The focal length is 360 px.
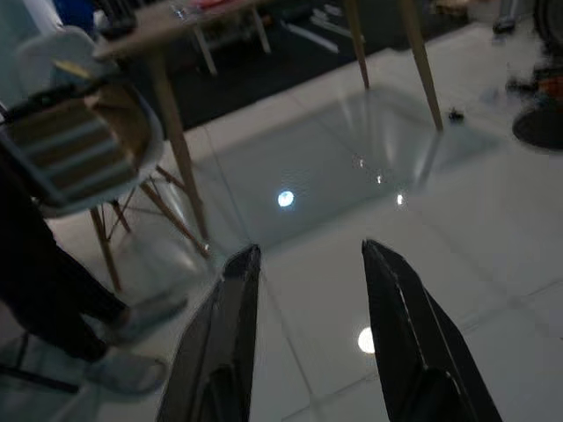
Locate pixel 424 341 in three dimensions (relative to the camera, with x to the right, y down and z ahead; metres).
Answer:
(0.028, 0.026, 0.072)

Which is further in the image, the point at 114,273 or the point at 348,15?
the point at 348,15

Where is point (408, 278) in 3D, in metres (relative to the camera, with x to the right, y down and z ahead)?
(0.030, 0.016, 0.088)

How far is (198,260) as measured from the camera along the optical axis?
1.253 metres

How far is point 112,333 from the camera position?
1.046 meters

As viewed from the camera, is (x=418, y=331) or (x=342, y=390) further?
(x=342, y=390)

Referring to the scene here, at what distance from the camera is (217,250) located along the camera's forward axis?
1270 millimetres

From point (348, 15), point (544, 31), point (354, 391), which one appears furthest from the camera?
point (348, 15)

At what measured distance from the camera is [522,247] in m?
0.951

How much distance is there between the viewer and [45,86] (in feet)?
3.452

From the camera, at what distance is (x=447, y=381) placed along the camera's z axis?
6.5 cm

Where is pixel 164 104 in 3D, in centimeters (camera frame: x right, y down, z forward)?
(-35.7, -32.2, 107.7)

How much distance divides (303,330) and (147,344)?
1.516 feet

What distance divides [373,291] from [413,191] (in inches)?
47.49

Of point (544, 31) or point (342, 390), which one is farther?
point (544, 31)

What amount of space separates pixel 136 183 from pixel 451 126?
1187mm

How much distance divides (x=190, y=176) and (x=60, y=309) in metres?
0.528

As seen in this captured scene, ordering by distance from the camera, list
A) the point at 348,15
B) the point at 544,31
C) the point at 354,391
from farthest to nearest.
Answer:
the point at 348,15, the point at 544,31, the point at 354,391

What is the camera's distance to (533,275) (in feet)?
2.915

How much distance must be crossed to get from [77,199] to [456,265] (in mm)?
1018

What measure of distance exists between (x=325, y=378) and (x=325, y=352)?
0.062 meters

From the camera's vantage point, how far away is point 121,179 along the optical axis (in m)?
0.950

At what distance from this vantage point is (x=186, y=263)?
126.0cm
